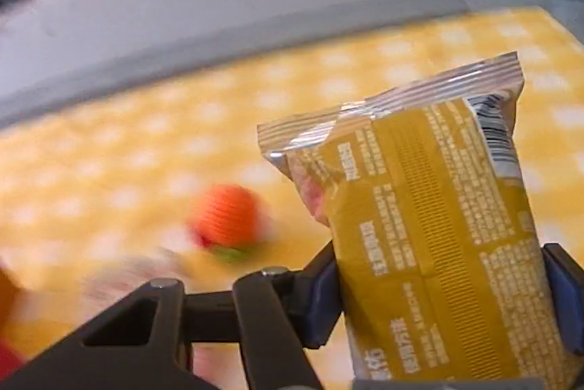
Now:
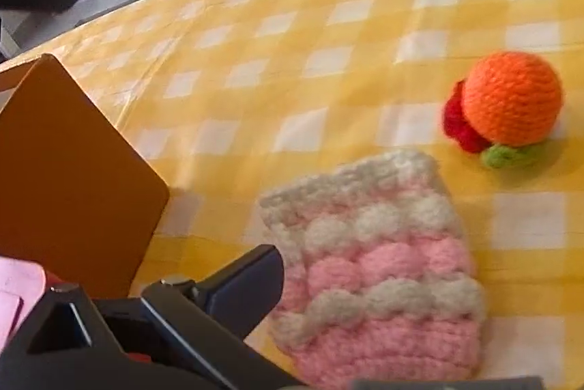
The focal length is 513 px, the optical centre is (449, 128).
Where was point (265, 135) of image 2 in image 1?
[82, 248]
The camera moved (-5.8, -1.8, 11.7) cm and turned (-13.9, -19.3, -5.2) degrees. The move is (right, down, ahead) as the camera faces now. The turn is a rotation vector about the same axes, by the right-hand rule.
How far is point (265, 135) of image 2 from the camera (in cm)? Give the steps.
In image 1: (82, 248)
Lens distortion: too large to triangulate
Depth ≈ 26.4 cm
